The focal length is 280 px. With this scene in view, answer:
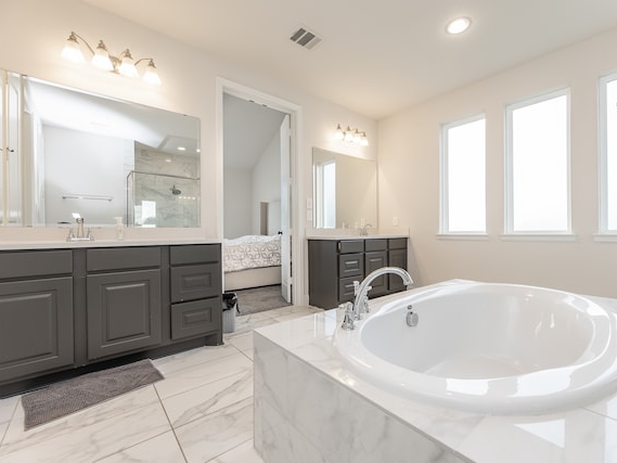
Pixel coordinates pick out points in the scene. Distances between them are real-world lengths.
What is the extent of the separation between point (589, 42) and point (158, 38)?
3556 mm

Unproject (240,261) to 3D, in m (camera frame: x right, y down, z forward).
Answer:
(-0.92, 0.42, 3.94)

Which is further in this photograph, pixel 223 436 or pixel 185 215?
pixel 185 215

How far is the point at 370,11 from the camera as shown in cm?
206

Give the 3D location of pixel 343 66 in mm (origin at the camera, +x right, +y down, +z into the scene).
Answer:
(350, -1623, 2780)

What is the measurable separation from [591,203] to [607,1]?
1451 millimetres

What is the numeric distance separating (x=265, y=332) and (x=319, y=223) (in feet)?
7.55

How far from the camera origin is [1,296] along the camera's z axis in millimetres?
1497

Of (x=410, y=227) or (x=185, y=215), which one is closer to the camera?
(x=185, y=215)

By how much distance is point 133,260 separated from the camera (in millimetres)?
1866

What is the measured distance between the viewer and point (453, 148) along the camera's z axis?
328 cm

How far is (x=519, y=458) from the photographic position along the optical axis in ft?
1.66

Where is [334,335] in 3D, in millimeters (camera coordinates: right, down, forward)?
(100, 387, 1051)

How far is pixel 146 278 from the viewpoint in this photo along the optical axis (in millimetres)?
1909

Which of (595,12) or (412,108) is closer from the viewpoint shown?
(595,12)

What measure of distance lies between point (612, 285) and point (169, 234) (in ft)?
11.8

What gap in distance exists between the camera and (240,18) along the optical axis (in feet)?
7.17

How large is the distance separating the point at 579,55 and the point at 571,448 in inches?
125

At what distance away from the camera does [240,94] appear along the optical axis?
9.29ft

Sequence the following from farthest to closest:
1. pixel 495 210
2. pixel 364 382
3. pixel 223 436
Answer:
1. pixel 495 210
2. pixel 223 436
3. pixel 364 382

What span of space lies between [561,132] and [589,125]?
8.8 inches

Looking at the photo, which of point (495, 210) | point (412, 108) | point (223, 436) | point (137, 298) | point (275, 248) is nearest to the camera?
point (223, 436)

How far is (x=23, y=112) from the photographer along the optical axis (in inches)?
75.6
